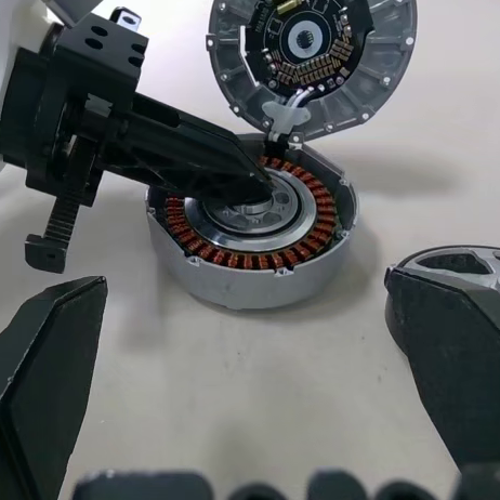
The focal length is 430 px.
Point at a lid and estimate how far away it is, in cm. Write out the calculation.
Pixel: (308, 55)
Opposite edges: (211, 61), (408, 61)
Size in the image = 408 - 211 = 197 px
True size: about 9.0 cm
Distance = focal length * true size / size in the image = 430 * 9.0 / 197 = 19.6 cm
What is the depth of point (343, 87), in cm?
19.7
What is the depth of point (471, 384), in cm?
7.2
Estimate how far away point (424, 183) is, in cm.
23.0
